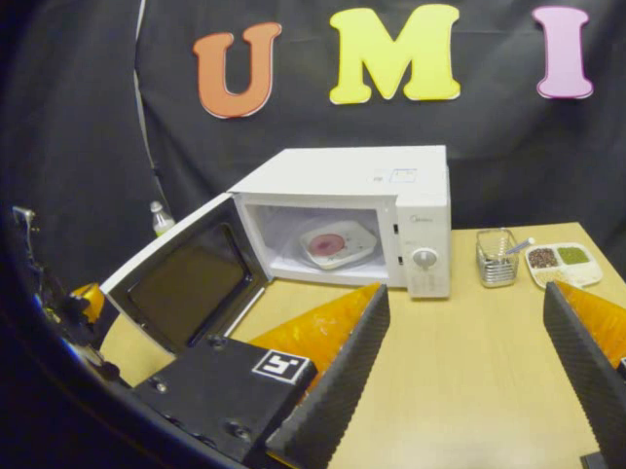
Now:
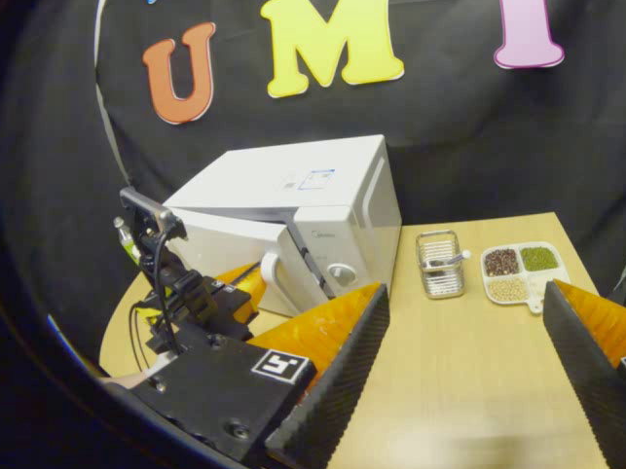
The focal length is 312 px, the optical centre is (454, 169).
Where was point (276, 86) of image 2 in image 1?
[338, 93]
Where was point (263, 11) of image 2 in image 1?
[332, 20]
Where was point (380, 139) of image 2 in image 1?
[443, 149]
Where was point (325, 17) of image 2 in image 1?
[393, 35]
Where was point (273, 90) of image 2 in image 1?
[334, 97]
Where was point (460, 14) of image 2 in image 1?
[510, 47]
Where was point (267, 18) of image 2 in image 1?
[336, 28]
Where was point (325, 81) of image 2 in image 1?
[387, 94]
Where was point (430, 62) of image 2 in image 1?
[483, 87]
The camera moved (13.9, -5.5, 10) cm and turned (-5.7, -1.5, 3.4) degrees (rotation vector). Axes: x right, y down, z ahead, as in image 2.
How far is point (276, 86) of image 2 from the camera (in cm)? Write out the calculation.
In image 1: (338, 93)
Lens distortion: too large to triangulate
Estimated depth ≈ 67.1 cm
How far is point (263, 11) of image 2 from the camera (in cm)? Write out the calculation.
In image 1: (332, 20)
Lens distortion: too large to triangulate
Estimated depth ≈ 57.5 cm
